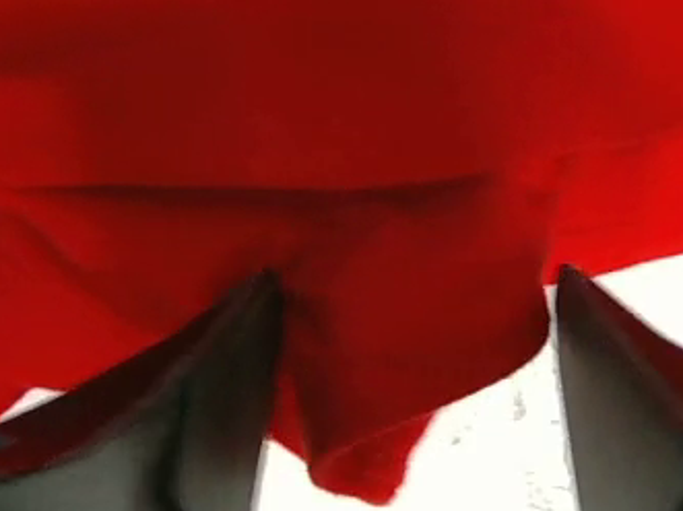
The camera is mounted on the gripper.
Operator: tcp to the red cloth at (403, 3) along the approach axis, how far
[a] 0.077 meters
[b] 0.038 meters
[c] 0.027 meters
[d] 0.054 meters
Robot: b
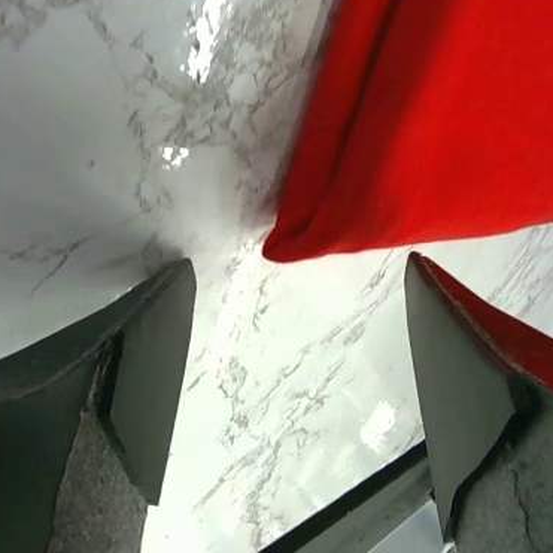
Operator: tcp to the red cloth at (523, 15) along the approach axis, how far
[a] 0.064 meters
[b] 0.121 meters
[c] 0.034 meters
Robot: a
